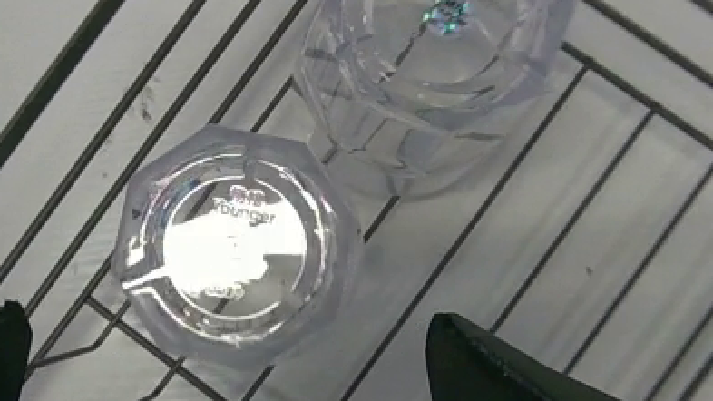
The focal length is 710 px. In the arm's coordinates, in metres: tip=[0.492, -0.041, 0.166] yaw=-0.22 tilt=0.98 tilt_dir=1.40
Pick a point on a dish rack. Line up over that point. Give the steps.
Dish rack: pixel (632, 240)
Where the gripper would land: (244, 321)
Error right in the picture ≈ 0.149 m
Error up in the picture ≈ 0.032 m
Picture right, in the arm's axes = (cos(yaw), sin(yaw)) = (cos(-0.22), sin(-0.22)) = (0.976, -0.218)
Picture up, in the arm's axes = (-sin(yaw), cos(yaw)) = (0.218, 0.976)
Move = error right × picture right + error up × picture up = 0.149 × (0.976, -0.218) + 0.032 × (0.218, 0.976) = (0.152, -0.001) m
Goal = tip + move = (0.492, -0.041) + (0.152, -0.001) = (0.644, -0.042) m
Distance to move = √(0.152² + (-0.001)²) = 0.152 m
Lined up before the move (within 0.02 m)? 0.152 ≥ 0.02, so no
